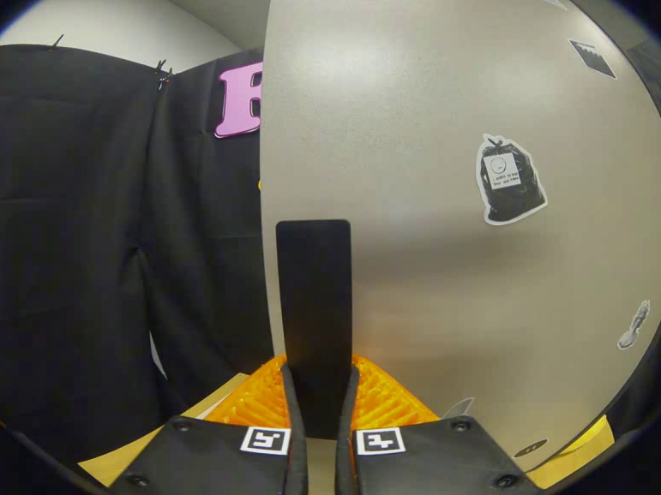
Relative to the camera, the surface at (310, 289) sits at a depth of 118 mm.
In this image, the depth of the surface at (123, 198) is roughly 815 mm.
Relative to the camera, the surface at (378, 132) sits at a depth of 139 mm.
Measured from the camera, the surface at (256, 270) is 808 mm away.
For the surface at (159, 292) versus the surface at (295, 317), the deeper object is the surface at (159, 292).
